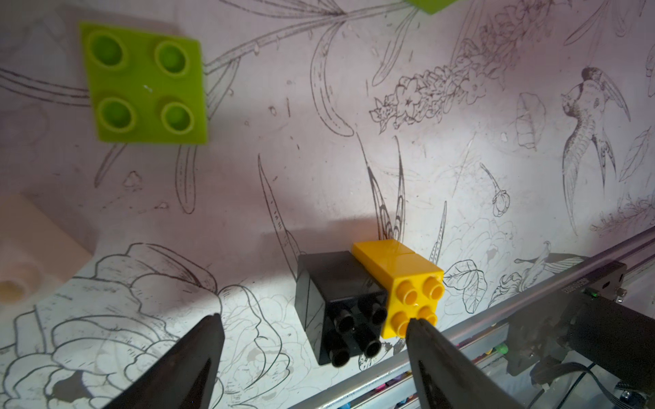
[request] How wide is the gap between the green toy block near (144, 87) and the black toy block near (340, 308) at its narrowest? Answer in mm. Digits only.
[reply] 69
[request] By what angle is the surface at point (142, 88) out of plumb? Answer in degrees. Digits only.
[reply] 89
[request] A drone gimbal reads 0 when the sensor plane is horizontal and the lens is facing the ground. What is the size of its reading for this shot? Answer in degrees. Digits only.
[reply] 28
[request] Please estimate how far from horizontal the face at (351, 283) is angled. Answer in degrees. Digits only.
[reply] 90
